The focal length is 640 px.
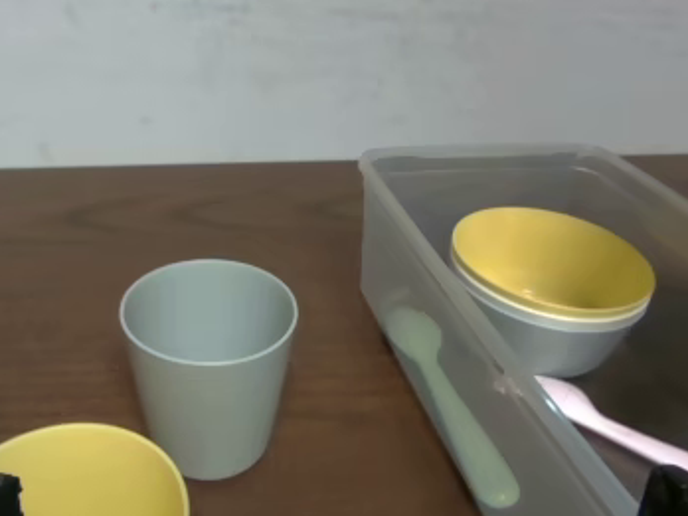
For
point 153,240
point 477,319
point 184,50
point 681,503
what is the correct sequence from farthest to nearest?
point 184,50
point 153,240
point 477,319
point 681,503

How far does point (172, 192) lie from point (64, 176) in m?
0.099

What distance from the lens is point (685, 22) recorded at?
0.653m

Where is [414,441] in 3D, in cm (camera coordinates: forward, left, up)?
(33.7, -3.7, -9.7)

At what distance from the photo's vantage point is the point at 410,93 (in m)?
0.619

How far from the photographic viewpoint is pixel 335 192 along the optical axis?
583 millimetres

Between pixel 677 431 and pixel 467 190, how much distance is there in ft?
0.634

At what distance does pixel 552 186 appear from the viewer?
45.7 centimetres

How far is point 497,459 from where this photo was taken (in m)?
0.270

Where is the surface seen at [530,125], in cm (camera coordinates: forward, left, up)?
(67.3, -19.2, 13.6)

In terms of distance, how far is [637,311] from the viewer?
0.349 meters

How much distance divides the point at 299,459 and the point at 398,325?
98 millimetres

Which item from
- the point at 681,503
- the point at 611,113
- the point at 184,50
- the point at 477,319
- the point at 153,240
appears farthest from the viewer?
the point at 611,113

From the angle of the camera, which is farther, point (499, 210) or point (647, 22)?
point (647, 22)

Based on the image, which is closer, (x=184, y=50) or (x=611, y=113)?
(x=184, y=50)

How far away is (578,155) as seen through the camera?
1.463 feet

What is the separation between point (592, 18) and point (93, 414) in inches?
22.20

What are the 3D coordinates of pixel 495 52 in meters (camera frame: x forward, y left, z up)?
(0.619, -0.143, 0.195)

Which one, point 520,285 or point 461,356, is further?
point 520,285

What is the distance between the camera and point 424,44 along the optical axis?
59.6cm

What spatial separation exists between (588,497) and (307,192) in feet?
1.354

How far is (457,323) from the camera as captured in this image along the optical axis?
0.919ft

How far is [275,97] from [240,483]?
1.253ft
